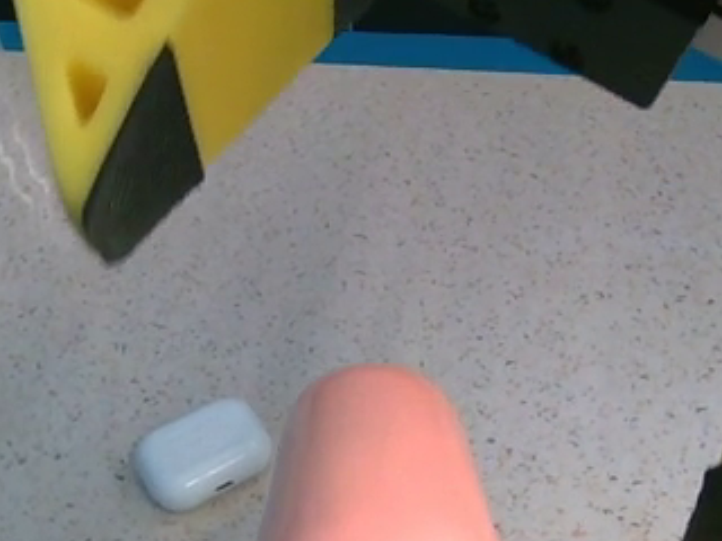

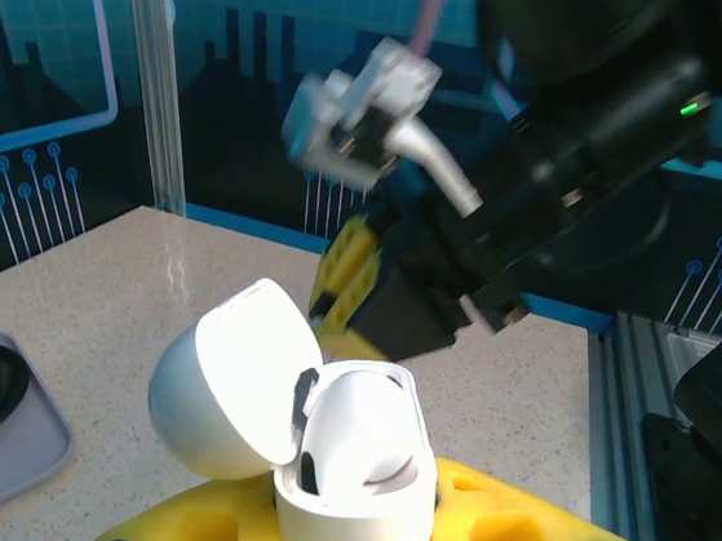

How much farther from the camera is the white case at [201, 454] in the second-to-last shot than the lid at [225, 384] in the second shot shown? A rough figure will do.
33 centimetres
